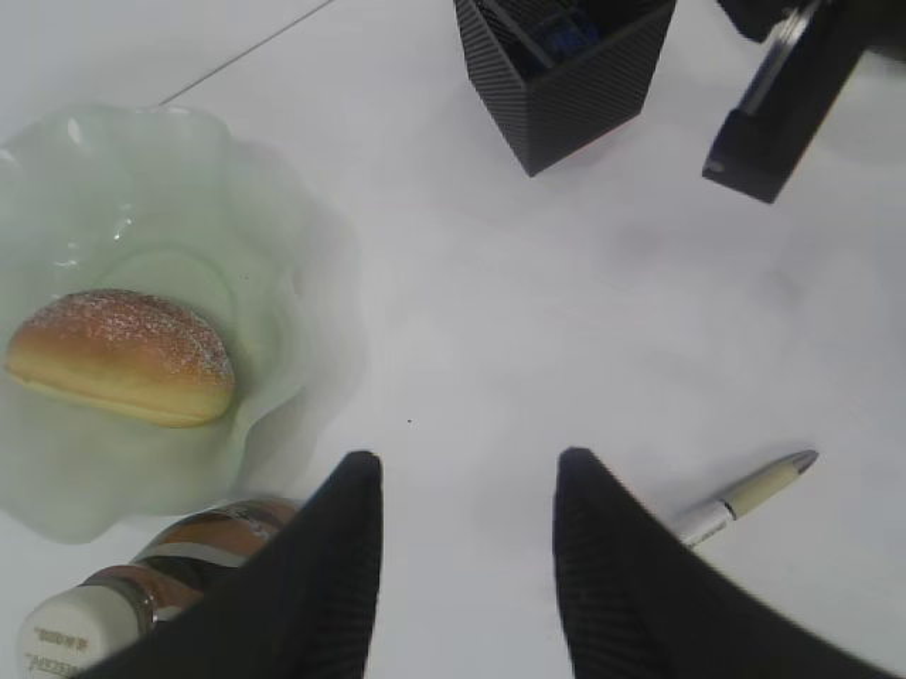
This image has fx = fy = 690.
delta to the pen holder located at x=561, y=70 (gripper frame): right 40 millimetres / up 64 millimetres / forward 197 millimetres
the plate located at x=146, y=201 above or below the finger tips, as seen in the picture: above
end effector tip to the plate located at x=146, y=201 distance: 339 millimetres
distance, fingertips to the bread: 264 millimetres
